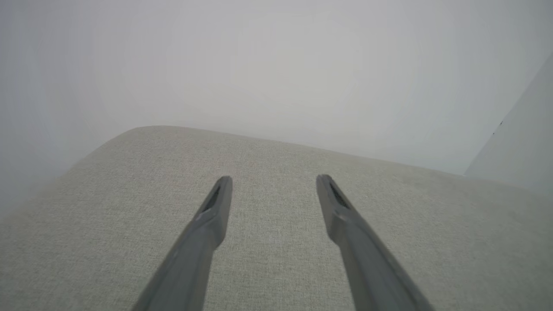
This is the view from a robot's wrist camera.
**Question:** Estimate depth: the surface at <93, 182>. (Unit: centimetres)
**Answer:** 28.1 centimetres

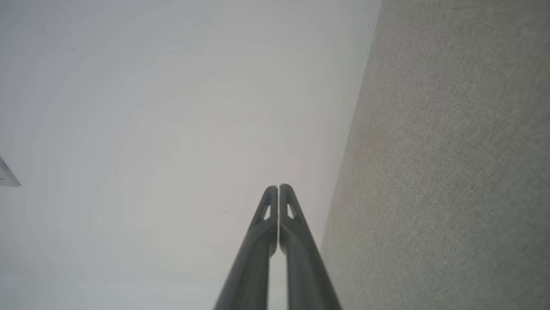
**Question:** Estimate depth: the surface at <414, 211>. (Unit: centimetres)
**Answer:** 19.6 centimetres

